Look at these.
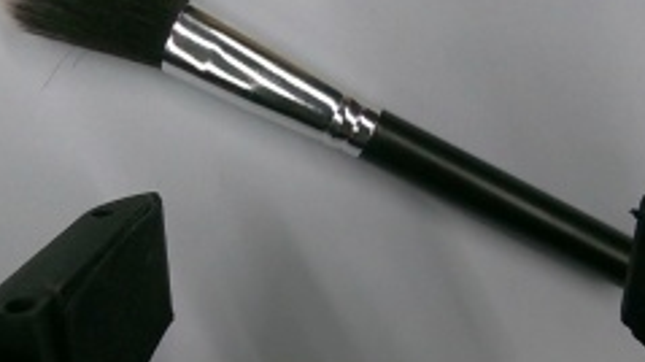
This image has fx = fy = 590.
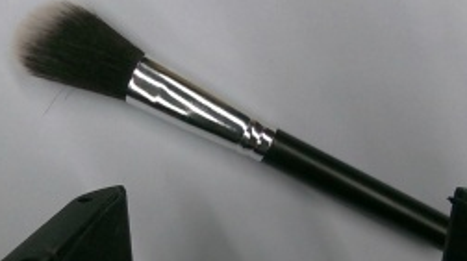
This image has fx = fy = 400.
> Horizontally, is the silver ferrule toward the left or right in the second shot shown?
Left.
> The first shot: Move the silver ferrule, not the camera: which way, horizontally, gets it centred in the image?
Right.
